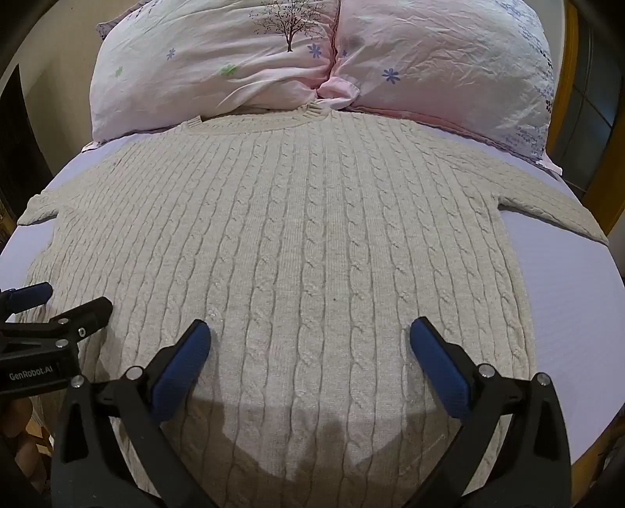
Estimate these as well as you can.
[INFO] camera depth of the point at x=509, y=191 (cm): 20
[INFO] lens-to-point at x=254, y=61 distance (cm): 25
[INFO] the point at x=167, y=270 distance from the point at x=263, y=407 (cm): 10
[INFO] the point at x=206, y=291 range from camera (cm): 13
[INFO] the point at x=388, y=144 depth from viewpoint (cm): 23
[INFO] distance camera to the point at x=343, y=66 (cm): 26
[INFO] front-most of the point at x=167, y=270, the point at x=263, y=407: point at x=263, y=407
